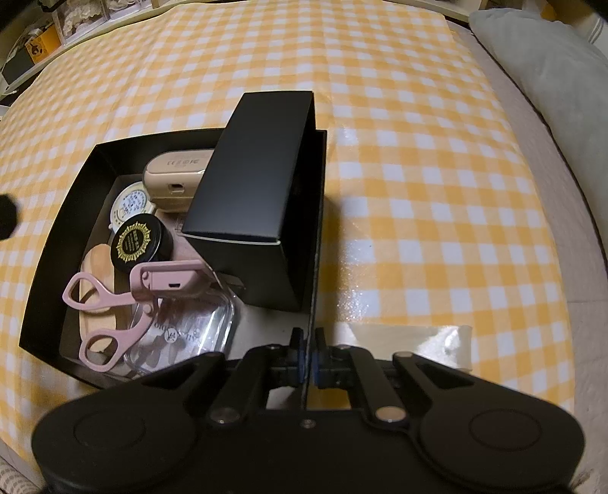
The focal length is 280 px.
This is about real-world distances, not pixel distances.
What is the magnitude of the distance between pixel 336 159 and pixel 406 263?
0.108m

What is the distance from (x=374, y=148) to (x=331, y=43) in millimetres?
202

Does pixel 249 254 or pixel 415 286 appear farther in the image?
pixel 415 286

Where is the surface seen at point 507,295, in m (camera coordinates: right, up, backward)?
(0.166, -0.026, -0.194)

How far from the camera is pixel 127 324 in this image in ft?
0.562

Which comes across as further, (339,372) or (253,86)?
(253,86)

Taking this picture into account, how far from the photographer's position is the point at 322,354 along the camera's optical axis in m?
0.102

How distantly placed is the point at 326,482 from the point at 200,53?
45.3 cm

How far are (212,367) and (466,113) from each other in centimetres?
36.0

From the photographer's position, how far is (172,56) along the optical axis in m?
0.295

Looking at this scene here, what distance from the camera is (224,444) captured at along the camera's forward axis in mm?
45

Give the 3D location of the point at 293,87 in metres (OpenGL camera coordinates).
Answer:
(-0.018, 0.194, -0.266)

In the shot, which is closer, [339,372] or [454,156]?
[339,372]

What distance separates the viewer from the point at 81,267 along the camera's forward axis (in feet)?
0.566

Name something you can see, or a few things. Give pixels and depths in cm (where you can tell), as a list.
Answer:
- jar (139, 241): 17.1 cm
- clear tray (190, 334)
- box (68, 213): 15.6 cm
- carton (258, 182): 10.9 cm

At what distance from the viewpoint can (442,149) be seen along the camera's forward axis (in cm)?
24.2

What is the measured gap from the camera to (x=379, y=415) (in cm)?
5.4

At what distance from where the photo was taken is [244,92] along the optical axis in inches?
10.46
